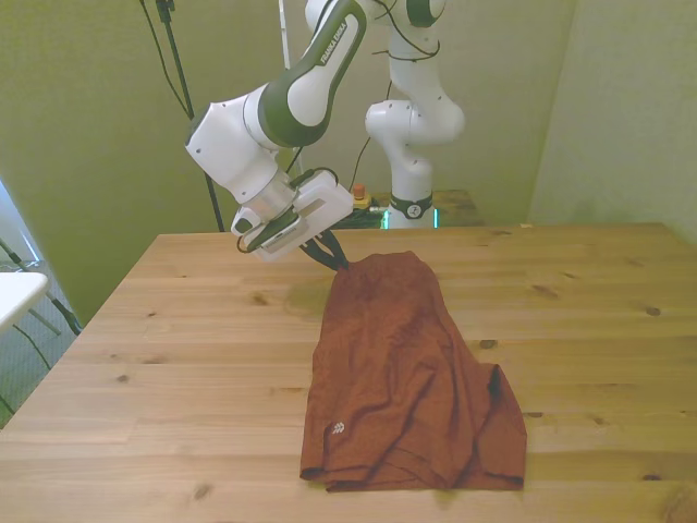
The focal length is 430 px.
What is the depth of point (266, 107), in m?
0.571
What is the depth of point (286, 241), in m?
0.736
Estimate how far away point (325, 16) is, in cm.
63.2
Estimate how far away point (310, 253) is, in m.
0.761
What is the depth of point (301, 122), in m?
0.575
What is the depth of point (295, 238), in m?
0.731
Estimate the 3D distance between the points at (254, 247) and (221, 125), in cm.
21.9
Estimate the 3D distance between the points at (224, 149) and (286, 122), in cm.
10.3
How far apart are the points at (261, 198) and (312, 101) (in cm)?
16.3
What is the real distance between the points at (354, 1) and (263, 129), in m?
0.244
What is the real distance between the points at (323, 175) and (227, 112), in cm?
16.6
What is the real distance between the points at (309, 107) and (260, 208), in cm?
17.3
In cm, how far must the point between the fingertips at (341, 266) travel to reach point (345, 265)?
1.9
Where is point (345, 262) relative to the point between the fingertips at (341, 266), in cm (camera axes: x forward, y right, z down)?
-1.7, 0.8, -0.8
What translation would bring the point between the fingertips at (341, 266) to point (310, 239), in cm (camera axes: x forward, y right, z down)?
-3.2, -5.3, -4.8
